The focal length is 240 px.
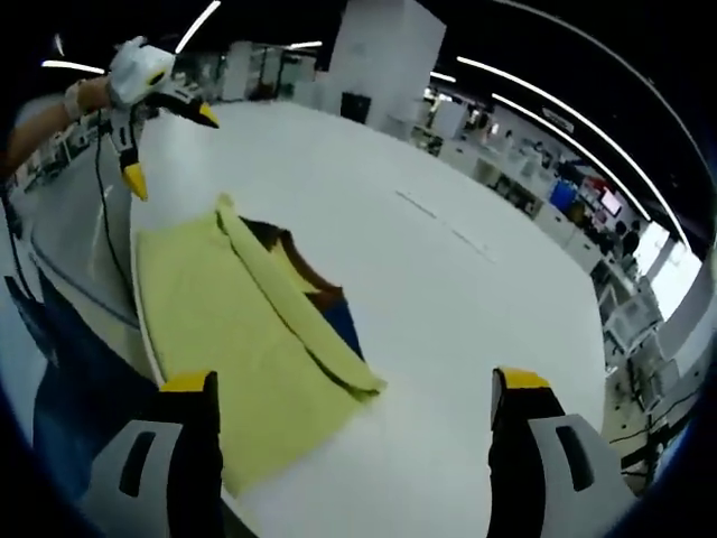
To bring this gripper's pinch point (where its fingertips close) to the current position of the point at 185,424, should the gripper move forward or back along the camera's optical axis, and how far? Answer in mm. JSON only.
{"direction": "back", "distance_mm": 73}

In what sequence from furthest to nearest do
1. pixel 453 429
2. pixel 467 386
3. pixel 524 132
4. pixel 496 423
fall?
1. pixel 524 132
2. pixel 467 386
3. pixel 453 429
4. pixel 496 423

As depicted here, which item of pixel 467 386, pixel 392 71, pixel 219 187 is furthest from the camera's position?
pixel 392 71

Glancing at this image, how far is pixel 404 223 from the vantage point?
1.500 feet

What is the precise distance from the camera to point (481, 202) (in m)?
0.723

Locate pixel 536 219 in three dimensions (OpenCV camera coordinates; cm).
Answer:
(169.4, -47.5, 169.2)

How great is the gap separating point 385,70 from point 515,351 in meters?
3.034

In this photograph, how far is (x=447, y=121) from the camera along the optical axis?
1.975 m

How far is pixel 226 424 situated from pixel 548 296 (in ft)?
2.073

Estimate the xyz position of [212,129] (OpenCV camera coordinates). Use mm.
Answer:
(-584, -582, 728)

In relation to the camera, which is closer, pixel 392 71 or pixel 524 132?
pixel 392 71

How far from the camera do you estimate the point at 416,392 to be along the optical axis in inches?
8.51

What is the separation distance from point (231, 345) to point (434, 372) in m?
0.216

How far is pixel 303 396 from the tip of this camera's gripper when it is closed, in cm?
10.1

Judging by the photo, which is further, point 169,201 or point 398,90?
point 398,90

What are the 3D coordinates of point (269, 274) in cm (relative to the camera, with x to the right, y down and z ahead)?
(-10.4, 0.5, 28.2)

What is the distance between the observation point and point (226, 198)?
1.152 ft

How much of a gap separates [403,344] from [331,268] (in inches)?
5.40

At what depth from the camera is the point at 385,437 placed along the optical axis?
17.6 cm

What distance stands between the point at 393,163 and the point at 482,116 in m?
4.107

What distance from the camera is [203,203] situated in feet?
1.169

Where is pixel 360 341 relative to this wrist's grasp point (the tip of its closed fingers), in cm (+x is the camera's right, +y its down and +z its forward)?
(-0.4, 2.1, 12.0)

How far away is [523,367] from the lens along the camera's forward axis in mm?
264

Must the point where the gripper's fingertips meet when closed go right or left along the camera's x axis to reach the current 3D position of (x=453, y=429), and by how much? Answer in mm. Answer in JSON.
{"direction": "right", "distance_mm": 92}

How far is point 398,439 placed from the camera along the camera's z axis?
176mm

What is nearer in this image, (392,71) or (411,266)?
(411,266)

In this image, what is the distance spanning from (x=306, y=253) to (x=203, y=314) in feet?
0.532
